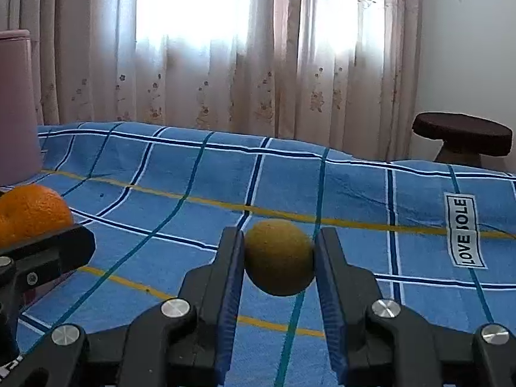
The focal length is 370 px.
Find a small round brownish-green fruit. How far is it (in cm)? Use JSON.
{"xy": [279, 256], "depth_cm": 11.9}
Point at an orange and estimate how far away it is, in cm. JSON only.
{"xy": [28, 214], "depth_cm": 12.7}
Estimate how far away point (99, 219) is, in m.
0.36
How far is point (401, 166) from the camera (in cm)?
40.3
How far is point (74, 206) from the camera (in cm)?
38.1
